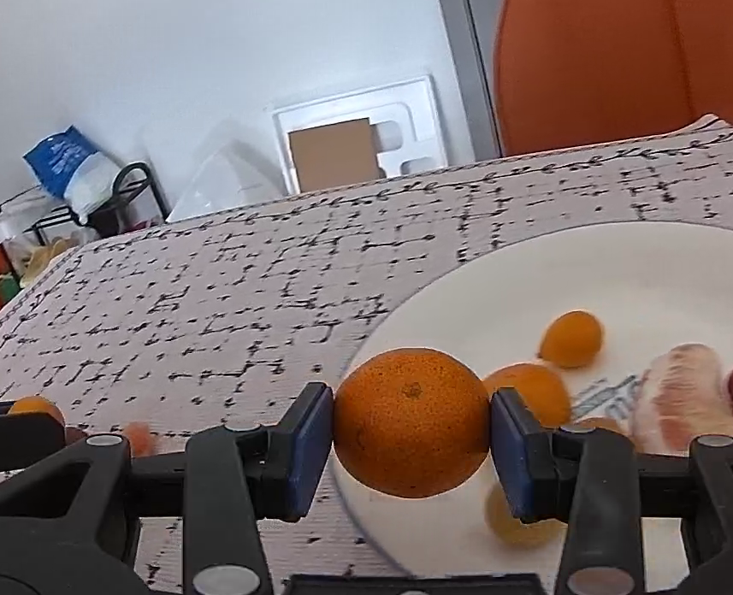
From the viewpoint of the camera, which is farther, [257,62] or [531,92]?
[257,62]

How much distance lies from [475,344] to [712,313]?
4.20 inches

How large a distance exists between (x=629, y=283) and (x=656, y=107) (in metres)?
0.49

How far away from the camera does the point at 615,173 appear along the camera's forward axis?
1.362ft

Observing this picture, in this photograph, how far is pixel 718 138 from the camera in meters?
0.42

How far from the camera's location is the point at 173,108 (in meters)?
1.85

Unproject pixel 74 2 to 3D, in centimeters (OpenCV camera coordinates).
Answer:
(-93.4, -89.7, 169.6)

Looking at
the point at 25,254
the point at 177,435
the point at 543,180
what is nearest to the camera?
the point at 177,435

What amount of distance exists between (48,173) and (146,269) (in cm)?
157.1

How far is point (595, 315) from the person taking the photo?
0.28 m

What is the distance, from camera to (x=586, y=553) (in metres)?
0.06

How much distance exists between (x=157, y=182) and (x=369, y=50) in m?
0.83

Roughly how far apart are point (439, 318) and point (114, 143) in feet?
6.38

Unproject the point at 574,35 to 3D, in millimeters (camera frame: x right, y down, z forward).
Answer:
(227, -287, 635)

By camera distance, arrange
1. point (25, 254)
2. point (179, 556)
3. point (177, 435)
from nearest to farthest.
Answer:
point (179, 556)
point (177, 435)
point (25, 254)

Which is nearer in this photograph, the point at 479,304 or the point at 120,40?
the point at 479,304

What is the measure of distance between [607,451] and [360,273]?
315mm

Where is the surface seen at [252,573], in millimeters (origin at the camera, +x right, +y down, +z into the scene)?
(-12, 29, 62)

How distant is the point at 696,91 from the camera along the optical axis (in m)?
0.66

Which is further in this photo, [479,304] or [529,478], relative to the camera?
[479,304]

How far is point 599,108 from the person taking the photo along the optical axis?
2.133 feet

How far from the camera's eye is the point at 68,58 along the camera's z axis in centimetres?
180.6

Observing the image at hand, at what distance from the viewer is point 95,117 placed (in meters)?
1.91
